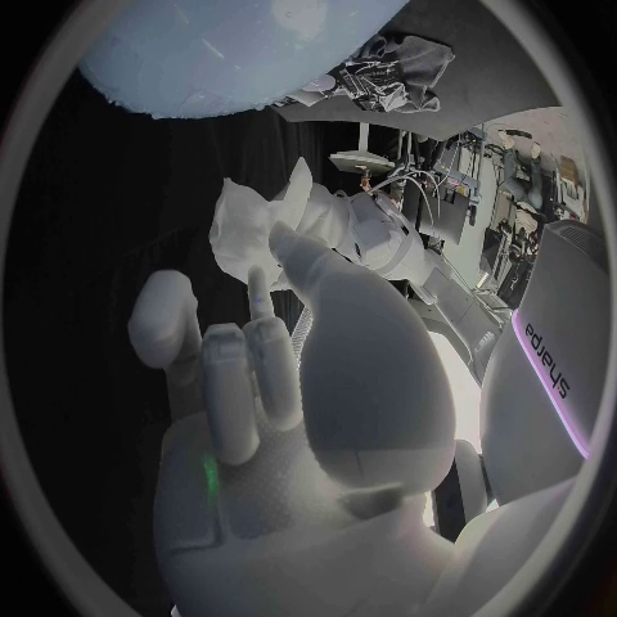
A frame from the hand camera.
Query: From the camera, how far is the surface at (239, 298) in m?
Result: 1.008 metres
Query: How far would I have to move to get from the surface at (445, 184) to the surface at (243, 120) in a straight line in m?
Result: 1.519 metres
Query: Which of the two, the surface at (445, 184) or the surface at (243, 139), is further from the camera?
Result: the surface at (445, 184)
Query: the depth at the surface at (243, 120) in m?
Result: 0.656 metres
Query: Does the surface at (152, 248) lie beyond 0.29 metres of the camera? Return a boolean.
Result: true
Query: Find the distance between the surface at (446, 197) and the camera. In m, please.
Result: 1.048 metres
